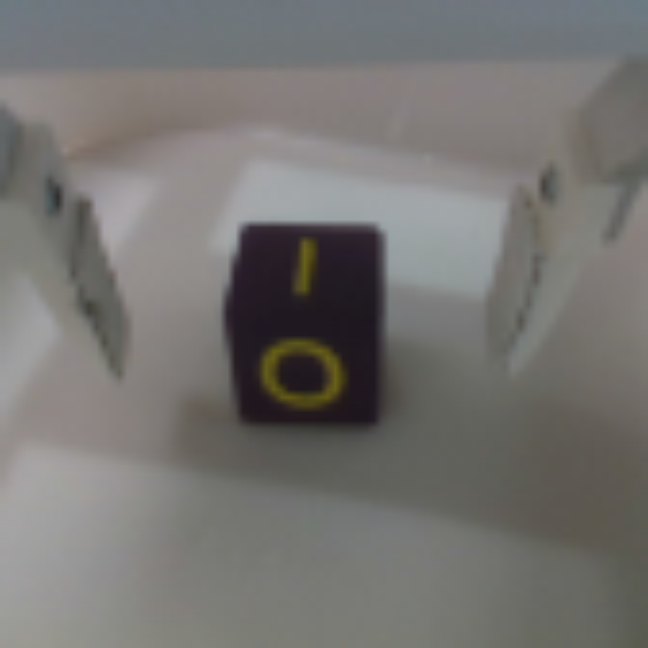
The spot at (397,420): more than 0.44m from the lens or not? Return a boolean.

false

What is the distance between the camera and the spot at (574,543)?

Its depth is about 0.179m.

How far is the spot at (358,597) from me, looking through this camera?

Approximately 0.170m.

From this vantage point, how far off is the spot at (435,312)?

0.225m, roughly.

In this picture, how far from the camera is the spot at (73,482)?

Its depth is about 0.188m.

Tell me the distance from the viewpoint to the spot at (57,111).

Estimated at 0.281m.

